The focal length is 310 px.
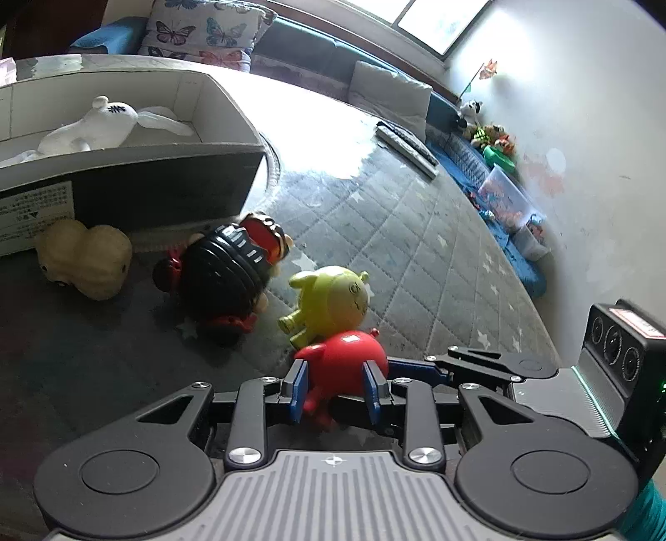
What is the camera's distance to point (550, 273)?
1.66 m

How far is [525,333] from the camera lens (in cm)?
41.3

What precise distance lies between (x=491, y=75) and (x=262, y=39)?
1.83 m

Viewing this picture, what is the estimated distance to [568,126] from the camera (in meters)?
1.43

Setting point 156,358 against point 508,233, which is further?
point 508,233

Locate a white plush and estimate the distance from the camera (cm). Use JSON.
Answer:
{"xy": [96, 126], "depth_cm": 17.7}

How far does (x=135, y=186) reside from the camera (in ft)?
0.53

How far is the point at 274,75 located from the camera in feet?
4.74

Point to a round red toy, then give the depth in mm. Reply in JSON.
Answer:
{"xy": [347, 360], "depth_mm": 173}

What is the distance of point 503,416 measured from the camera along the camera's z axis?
3.00 inches

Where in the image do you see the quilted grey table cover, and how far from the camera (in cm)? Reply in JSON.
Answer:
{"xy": [416, 258], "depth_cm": 36.0}

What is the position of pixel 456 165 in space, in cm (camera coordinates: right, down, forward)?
(89.2, -94.8, 203.5)

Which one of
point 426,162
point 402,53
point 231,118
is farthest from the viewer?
point 402,53

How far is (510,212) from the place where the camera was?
1.65m

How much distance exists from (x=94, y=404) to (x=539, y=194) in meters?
2.33

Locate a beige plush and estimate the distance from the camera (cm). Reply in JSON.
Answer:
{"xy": [83, 259], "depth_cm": 13.1}

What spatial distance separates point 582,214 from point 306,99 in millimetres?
1866

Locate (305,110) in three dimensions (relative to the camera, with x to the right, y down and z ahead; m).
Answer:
(-0.054, -0.328, 0.487)

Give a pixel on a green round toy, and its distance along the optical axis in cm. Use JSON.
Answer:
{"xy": [333, 306], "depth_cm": 19.6}

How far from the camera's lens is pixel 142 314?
16.9 centimetres

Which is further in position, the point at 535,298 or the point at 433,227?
the point at 535,298

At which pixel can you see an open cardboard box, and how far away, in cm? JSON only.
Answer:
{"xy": [166, 170], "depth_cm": 16.8}

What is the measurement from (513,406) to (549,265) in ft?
6.89
